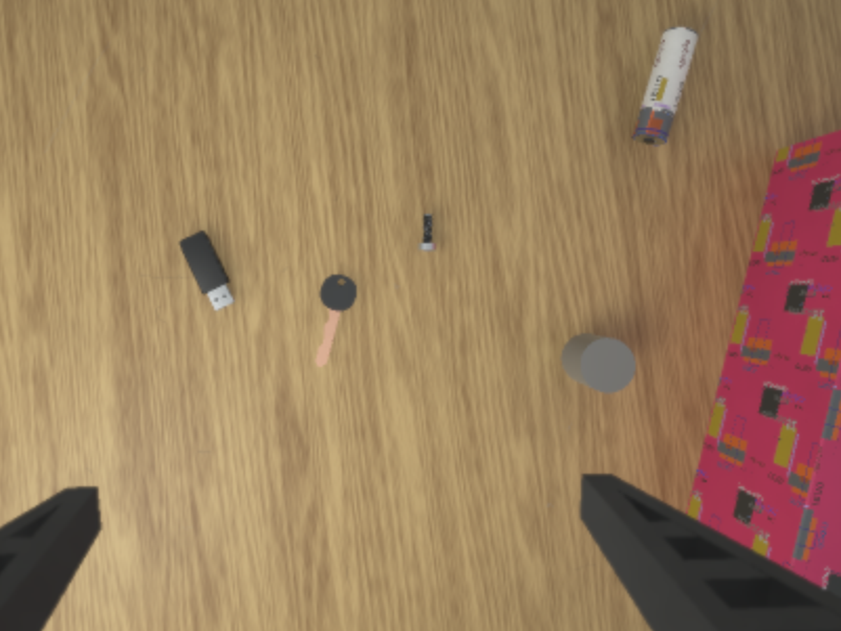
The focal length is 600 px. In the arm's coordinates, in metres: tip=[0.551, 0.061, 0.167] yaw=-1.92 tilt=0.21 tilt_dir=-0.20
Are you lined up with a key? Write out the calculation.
Key: at (336, 305)
Spot straight below the gripper: (352, 338)
Offset right in the picture ~ -0.009 m
Offset up in the picture ~ 0.020 m
Picture right, in the arm's axes = (cos(yaw), sin(yaw)) = (cos(-1.92), sin(-1.92)) = (-0.342, -0.940)
Picture up, in the arm's axes = (-sin(yaw), cos(yaw)) = (0.940, -0.342)
Move = offset right * picture right + offset up * picture up = -0.009 * (-0.342, -0.940) + 0.020 * (0.940, -0.342) = (0.022, 0.002) m
Goal = tip + move = (0.551, 0.061) + (0.022, 0.002) = (0.573, 0.063) m
Distance to move = sqrt(0.022**2 + 0.002**2) = 0.022 m
Lined up (within 0.02 m)? 0.022 >= 0.02, so no
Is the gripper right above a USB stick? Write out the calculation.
USB stick: at (206, 269)
Spot straight below the gripper: (352, 338)
Offset right in the picture ~ -0.085 m
Offset up in the picture ~ 0.043 m
Picture right, in the arm's axes = (cos(yaw), sin(yaw)) = (cos(-1.92), sin(-1.92)) = (-0.342, -0.940)
Picture up, in the arm's axes = (-sin(yaw), cos(yaw)) = (0.940, -0.342)
Move = offset right * picture right + offset up * picture up = -0.085 * (-0.342, -0.940) + 0.043 * (0.940, -0.342) = (0.069, 0.065) m
Goal = tip + move = (0.551, 0.061) + (0.069, 0.065) = (0.620, 0.126) m
Distance to move = sqrt(0.069**2 + 0.065**2) = 0.095 m
Lined up (within 0.02 m)? 0.095 >= 0.02, so no
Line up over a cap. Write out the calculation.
Cap: at (598, 361)
Spot straight below the gripper: (352, 338)
Offset right in the picture ~ 0.132 m
Offset up in the picture ~ -0.012 m
Picture right, in the arm's axes = (cos(yaw), sin(yaw)) = (cos(-1.92), sin(-1.92)) = (-0.342, -0.940)
Picture up, in the arm's axes = (-sin(yaw), cos(yaw)) = (0.940, -0.342)
Move = offset right * picture right + offset up * picture up = 0.132 * (-0.342, -0.940) + (-0.012) * (0.940, -0.342) = (-0.056, -0.120) m
Goal = tip + move = (0.551, 0.061) + (-0.056, -0.120) = (0.495, -0.059) m
Distance to move = sqrt((-0.056)**2 + (-0.120)**2) = 0.132 m
Lined up to begin with (within 0.02 m)? 0.132 >= 0.02, so no
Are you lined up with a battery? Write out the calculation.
Battery: at (665, 84)
Spot straight below the gripper: (352, 338)
Offset right in the picture ~ 0.180 m
Offset up in the picture ~ 0.142 m
Picture right, in the arm's axes = (cos(yaw), sin(yaw)) = (cos(-1.92), sin(-1.92)) = (-0.342, -0.940)
Picture up, in the arm's axes = (-sin(yaw), cos(yaw)) = (0.940, -0.342)
Move = offset right * picture right + offset up * picture up = 0.180 * (-0.342, -0.940) + 0.142 * (0.940, -0.342) = (0.072, -0.218) m
Goal = tip + move = (0.551, 0.061) + (0.072, -0.218) = (0.623, -0.157) m
Distance to move = sqrt(0.072**2 + (-0.218)**2) = 0.230 m
Lined up (within 0.02 m)? 0.230 >= 0.02, so no
